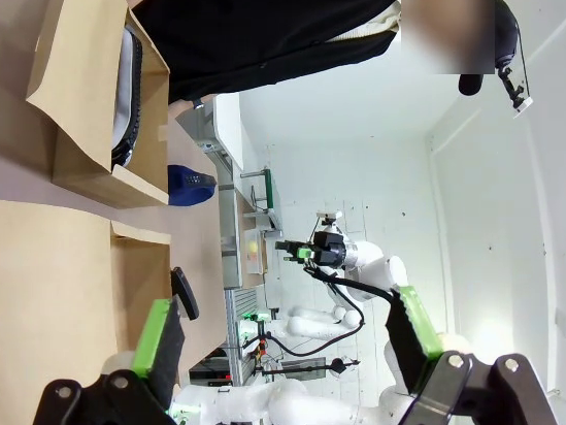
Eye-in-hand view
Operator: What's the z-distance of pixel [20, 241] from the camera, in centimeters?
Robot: 23.7
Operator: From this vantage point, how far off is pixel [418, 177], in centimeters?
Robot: 326.3
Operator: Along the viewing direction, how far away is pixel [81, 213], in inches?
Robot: 12.5
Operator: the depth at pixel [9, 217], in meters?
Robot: 0.230
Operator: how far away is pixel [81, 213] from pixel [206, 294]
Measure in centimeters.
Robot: 72.9
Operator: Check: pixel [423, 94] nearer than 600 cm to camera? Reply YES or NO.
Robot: YES
